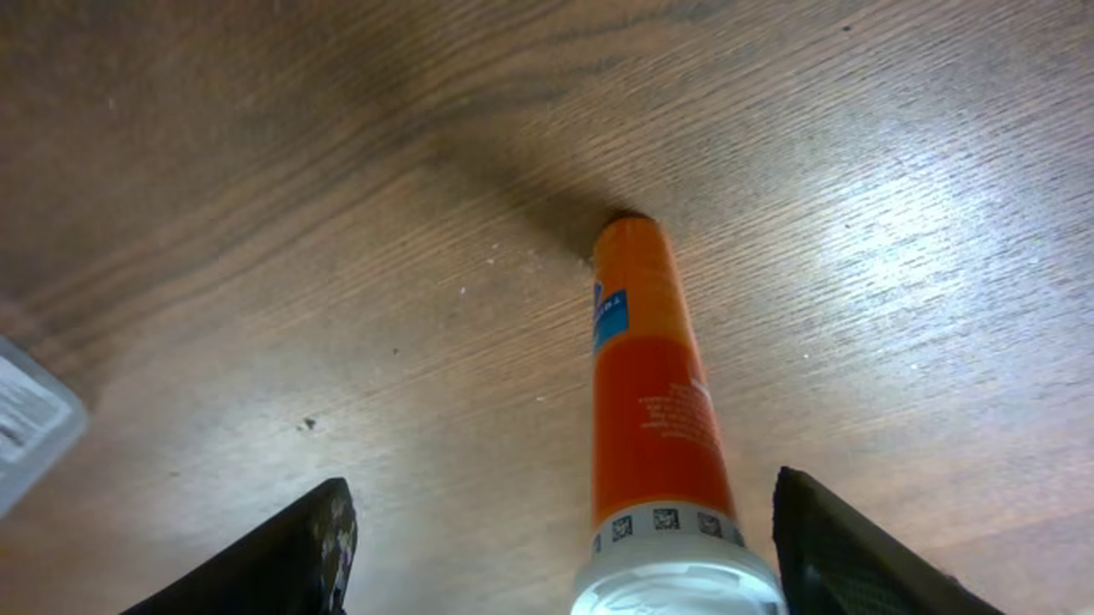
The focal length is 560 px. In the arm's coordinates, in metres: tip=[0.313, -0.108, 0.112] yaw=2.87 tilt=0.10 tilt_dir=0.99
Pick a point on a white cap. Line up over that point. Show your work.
White cap: at (689, 574)
Where the gripper would land: (554, 232)
Gap right in the image ≈ 0.024 m
Gap up in the image ≈ -0.004 m
Image right, in the arm's axes = (cos(yaw), sin(yaw)) = (cos(2.87), sin(2.87)) = (-0.963, 0.268)
Image up, in the arm's axes = (-sin(yaw), cos(yaw)) = (-0.268, -0.963)
Move = gap right × image right + gap up × image up = 0.024 × (-0.963, 0.268) + (-0.004) × (-0.268, -0.963) = (-0.022, 0.010) m
Target = tip + move = (0.313, -0.108) + (-0.022, 0.010) = (0.291, -0.098) m
Length of the move = √((-0.022)² + 0.010²) = 0.024 m
Lined up before moving (within 0.02 m)? 0.024 ≥ 0.02, so no
